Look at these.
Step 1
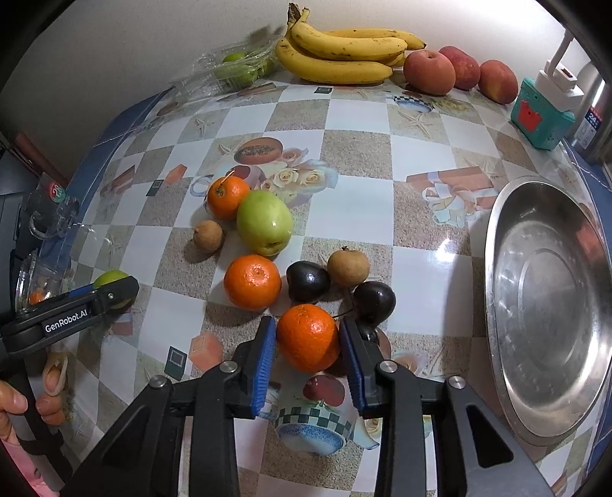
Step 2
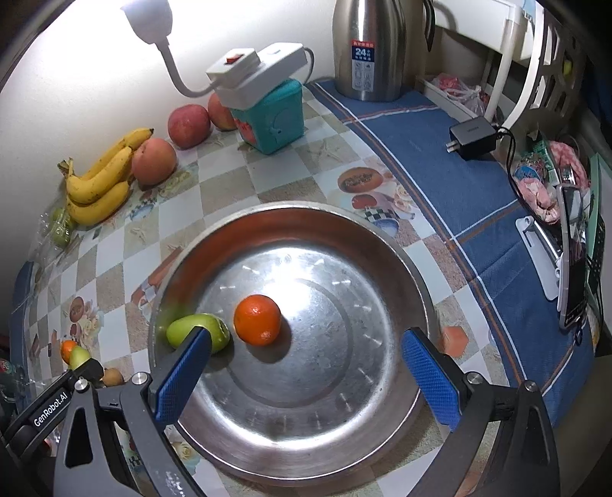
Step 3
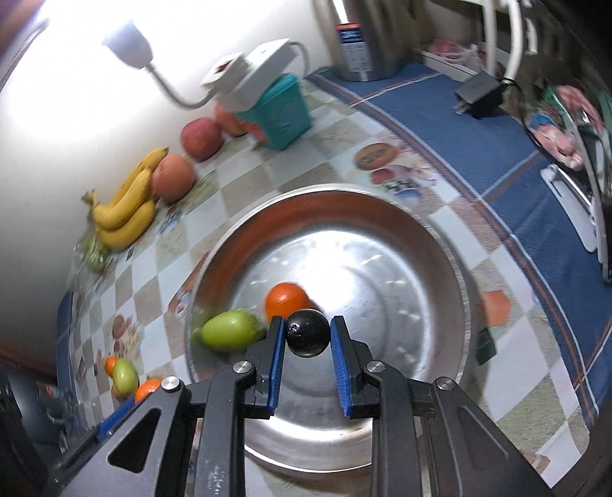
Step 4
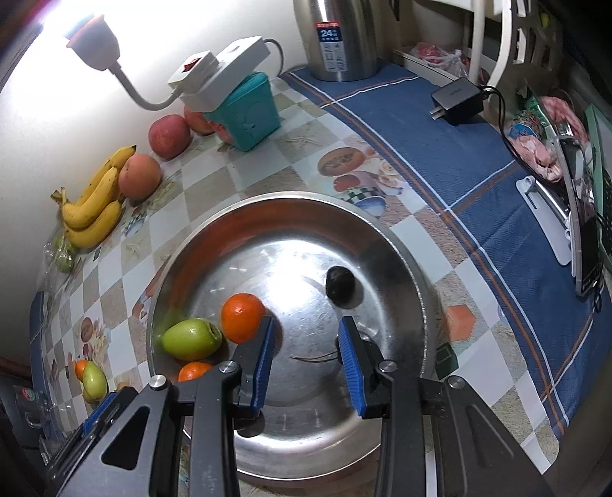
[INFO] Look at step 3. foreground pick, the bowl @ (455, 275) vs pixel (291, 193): the bowl @ (455, 275)
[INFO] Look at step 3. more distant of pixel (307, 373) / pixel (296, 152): pixel (296, 152)
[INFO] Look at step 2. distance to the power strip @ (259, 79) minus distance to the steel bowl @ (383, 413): 3.8 cm
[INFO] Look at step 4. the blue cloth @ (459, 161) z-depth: 20.7 cm
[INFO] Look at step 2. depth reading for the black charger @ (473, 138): 22.4 cm
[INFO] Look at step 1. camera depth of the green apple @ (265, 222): 14.9 cm
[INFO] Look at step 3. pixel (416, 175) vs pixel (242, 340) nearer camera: pixel (242, 340)
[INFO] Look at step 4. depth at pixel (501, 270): 15.8 cm
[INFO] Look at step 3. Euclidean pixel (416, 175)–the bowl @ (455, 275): 12.1 cm
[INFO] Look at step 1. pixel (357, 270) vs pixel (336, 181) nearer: pixel (357, 270)
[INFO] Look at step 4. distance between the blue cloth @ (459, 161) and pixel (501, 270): 13.2 cm
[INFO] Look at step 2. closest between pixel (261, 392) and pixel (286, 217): pixel (261, 392)
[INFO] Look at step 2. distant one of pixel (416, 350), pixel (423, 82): pixel (423, 82)
